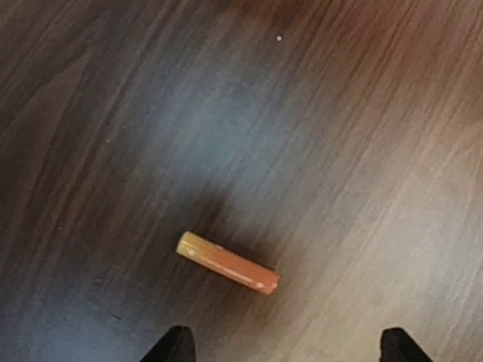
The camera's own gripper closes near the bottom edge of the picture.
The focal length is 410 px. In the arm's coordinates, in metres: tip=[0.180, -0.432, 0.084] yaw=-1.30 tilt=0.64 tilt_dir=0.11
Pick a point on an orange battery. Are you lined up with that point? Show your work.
Orange battery: pixel (228, 262)
Spot straight below the gripper: (265, 296)
Offset right in the image: about -0.015 m
Offset up in the image: about 0.016 m
Image right, in the arm's axes = (cos(yaw), sin(yaw)) = (cos(-1.30), sin(-1.30)) = (0.267, -0.964)
Image up, in the arm's axes = (-sin(yaw), cos(yaw)) = (0.964, 0.267)
Move = offset right * image right + offset up * image up = -0.015 * (0.267, -0.964) + 0.016 * (0.964, 0.267) = (0.011, 0.019) m
Target = tip + move = (0.180, -0.432) + (0.011, 0.019) = (0.191, -0.413) m
Distance to move = sqrt(0.011^2 + 0.019^2) = 0.022 m
Lined up (within 0.02 m)? 0.022 >= 0.02, so no
